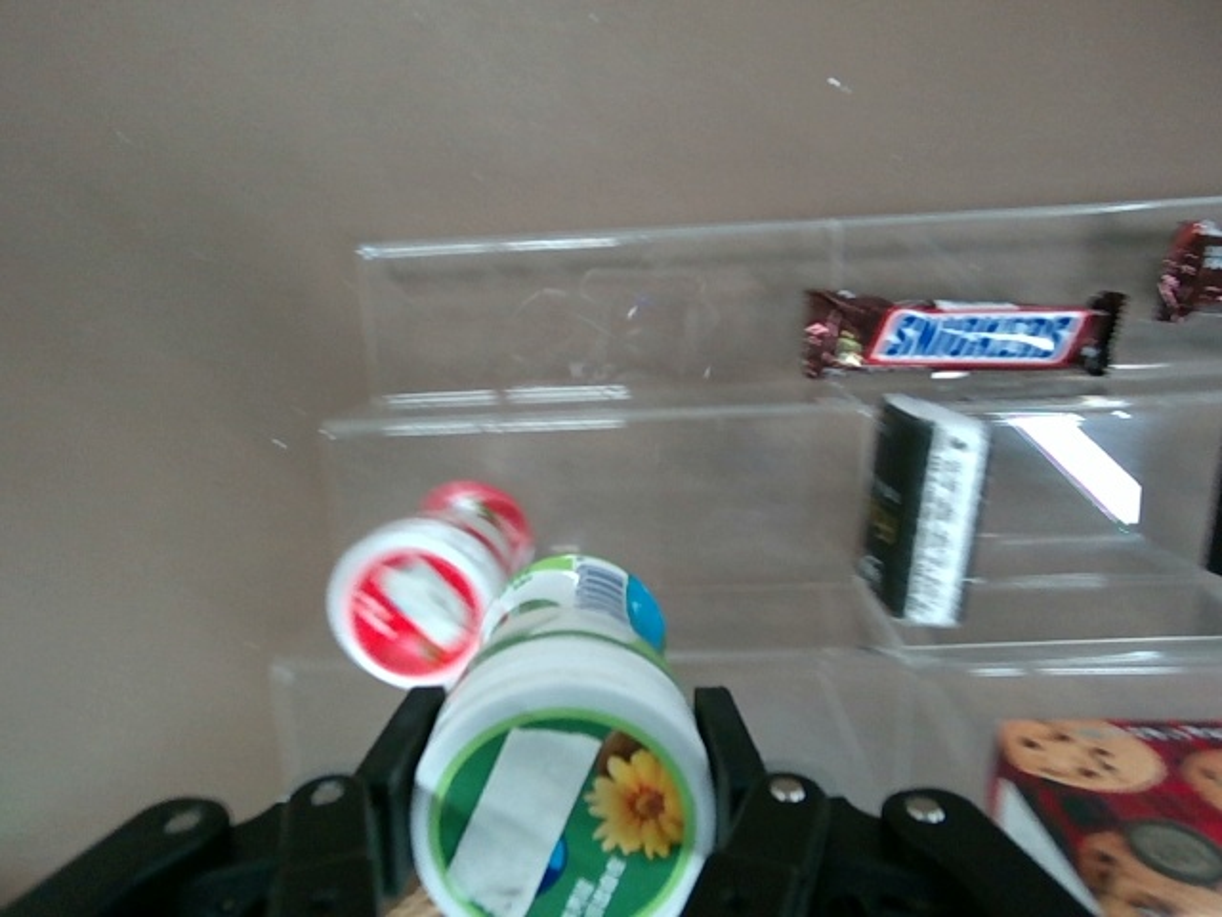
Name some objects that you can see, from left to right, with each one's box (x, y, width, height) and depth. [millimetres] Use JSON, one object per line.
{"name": "clear plastic tiered shelf", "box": [273, 199, 949, 609], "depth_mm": 395}
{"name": "red and white container", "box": [327, 481, 206, 207], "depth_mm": 240}
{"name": "Snickers candy bar", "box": [804, 290, 323, 88], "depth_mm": 342}
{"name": "red cookie box", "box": [989, 720, 233, 197], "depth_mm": 213}

